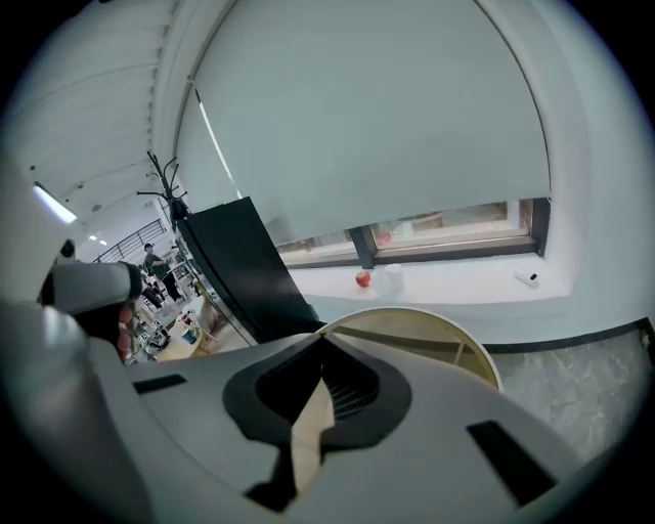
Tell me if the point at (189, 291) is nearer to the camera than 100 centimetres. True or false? False.
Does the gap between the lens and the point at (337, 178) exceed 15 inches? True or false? True.
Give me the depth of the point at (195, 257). Approx. 55.7 centimetres.
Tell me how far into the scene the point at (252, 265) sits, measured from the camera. Approx. 74.7 centimetres.
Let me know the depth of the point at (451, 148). Approx. 37.7 centimetres.
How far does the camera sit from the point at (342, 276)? Approx. 97.0 centimetres.
